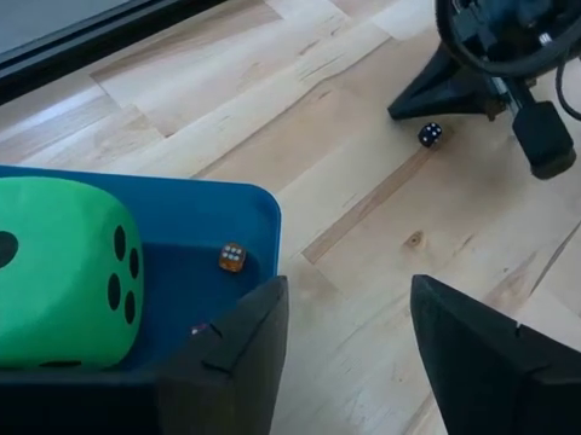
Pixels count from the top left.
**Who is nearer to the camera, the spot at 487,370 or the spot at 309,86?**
spot at 487,370

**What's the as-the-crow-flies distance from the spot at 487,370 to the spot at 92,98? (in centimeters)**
32.6

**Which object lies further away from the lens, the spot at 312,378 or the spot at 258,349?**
spot at 312,378

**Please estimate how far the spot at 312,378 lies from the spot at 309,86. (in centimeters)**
23.0

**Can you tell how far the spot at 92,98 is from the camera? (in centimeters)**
30.7

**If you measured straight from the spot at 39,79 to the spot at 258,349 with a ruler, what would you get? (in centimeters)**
32.4

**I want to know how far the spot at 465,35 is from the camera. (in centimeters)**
27.2

